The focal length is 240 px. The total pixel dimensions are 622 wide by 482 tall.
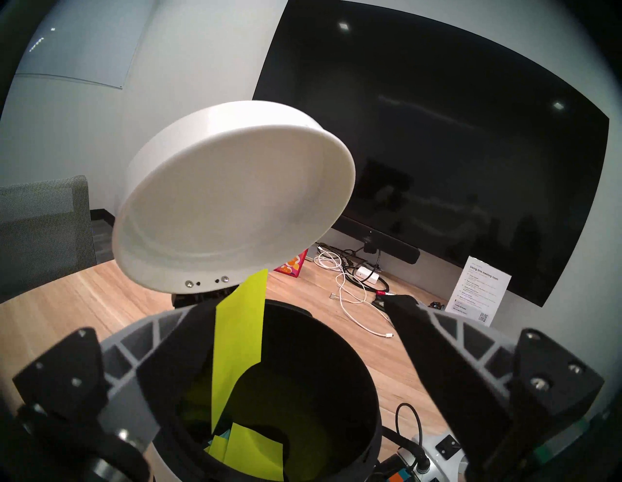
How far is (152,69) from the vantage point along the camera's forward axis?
1484 millimetres

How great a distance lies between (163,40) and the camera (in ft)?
4.635

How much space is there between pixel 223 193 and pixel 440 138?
1.014m

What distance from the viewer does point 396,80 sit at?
0.910m

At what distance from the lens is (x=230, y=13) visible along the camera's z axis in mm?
1205

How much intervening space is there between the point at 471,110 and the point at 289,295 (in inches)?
39.07

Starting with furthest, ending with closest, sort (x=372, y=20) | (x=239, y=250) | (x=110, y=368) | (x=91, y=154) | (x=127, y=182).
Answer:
1. (x=91, y=154)
2. (x=372, y=20)
3. (x=239, y=250)
4. (x=127, y=182)
5. (x=110, y=368)

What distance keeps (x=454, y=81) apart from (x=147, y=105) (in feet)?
6.476

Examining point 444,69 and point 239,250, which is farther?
point 444,69

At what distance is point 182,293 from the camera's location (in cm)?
19.3

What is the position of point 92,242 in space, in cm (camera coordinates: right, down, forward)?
(-59.0, 0.8, 55.5)

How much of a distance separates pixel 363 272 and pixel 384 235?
19.1 centimetres

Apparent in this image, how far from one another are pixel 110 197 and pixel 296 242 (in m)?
2.440

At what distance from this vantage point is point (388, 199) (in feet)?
3.344

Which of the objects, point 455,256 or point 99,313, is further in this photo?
point 455,256

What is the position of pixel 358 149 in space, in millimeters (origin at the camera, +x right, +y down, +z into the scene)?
(217, -395, 1019)

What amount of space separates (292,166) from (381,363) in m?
0.567

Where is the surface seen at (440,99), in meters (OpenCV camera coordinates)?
(0.532, -0.565, 0.868)

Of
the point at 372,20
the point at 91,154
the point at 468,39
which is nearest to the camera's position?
the point at 468,39

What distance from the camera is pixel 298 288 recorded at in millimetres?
766

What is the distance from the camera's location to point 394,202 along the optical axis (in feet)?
3.321

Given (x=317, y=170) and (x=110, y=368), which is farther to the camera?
(x=317, y=170)

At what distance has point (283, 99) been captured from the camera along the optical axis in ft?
3.569
